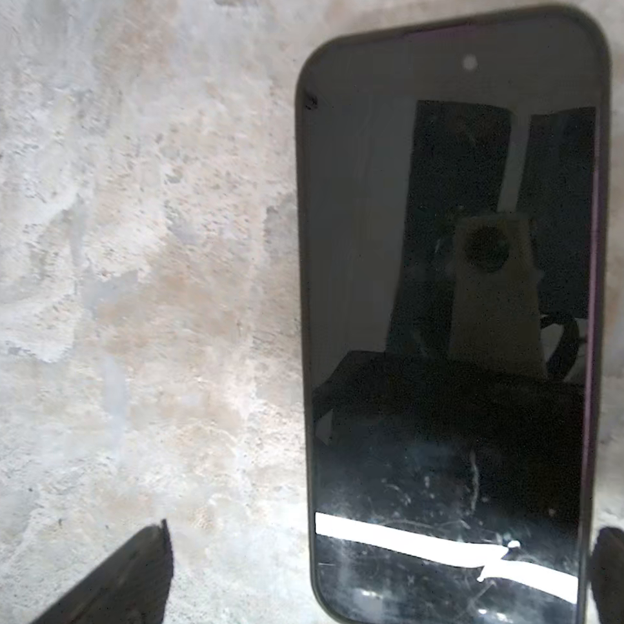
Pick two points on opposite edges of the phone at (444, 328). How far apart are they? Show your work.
Actual size ≈ 7.6 cm
Edges: (302, 326), (600, 332)
Size in pixels = sqrt((600 - 302)^2 + (332 - 326)^2) = 298 px
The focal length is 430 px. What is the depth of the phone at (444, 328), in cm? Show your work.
Depth = focal length * actual size / size in pixels = 430 * 7.6 / 298 = 11.0 cm
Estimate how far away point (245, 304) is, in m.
0.134
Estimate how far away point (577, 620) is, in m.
0.111
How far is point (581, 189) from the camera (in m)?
0.100
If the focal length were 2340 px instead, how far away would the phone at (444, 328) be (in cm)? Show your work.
Depth = focal length * actual size / size in pixels = 2340 * 7.6 / 298 = 59.7 cm
